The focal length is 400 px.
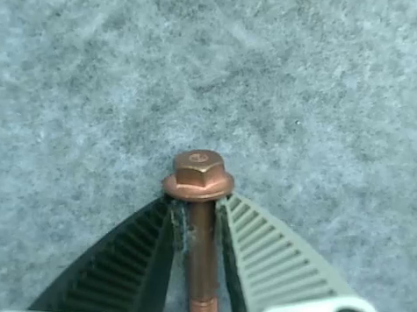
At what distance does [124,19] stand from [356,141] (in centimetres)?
8.2

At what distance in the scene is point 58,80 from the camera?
0.11 m

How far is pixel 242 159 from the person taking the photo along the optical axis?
0.13 metres

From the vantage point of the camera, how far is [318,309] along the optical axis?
0.07 meters

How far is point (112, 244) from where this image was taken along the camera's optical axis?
3.92 inches

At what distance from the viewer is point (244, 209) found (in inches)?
4.38

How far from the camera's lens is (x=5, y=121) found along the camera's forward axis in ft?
0.36

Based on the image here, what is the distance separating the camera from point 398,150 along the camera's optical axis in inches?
5.30

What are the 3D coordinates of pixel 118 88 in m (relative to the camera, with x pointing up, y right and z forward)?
(0.020, -0.026, 0.114)

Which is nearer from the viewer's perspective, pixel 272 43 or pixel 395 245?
pixel 272 43

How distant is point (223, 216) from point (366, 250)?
6.3 cm

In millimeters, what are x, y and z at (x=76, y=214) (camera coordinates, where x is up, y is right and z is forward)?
(-18, -40, 120)

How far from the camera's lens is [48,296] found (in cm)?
8.4

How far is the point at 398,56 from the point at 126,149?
0.299 feet

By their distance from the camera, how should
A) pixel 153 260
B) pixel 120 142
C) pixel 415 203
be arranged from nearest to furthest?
pixel 153 260 < pixel 120 142 < pixel 415 203

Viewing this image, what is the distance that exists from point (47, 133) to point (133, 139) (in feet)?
0.08

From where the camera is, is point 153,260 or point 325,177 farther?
point 325,177

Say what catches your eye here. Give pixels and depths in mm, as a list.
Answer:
- copper bolt [200,234]: 117 mm
